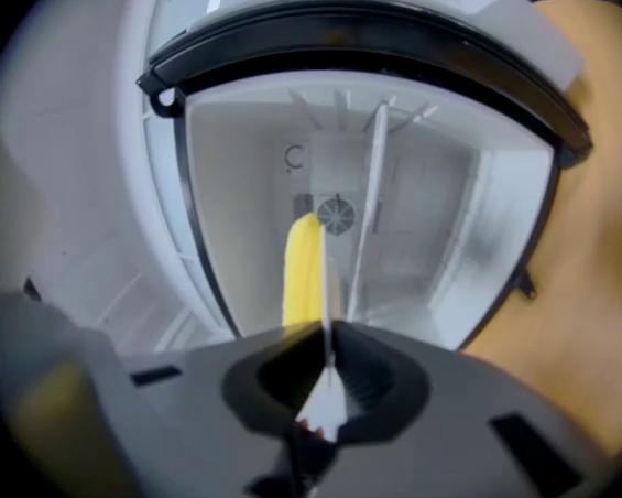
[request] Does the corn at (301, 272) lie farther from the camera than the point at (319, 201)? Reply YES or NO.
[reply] NO
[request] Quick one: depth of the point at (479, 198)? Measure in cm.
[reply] 18.4 cm
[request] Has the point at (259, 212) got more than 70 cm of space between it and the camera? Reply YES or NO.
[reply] NO
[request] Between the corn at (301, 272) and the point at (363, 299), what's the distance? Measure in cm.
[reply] 27.1 cm
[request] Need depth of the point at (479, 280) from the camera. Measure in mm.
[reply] 187 mm
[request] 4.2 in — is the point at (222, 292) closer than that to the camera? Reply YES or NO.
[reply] NO
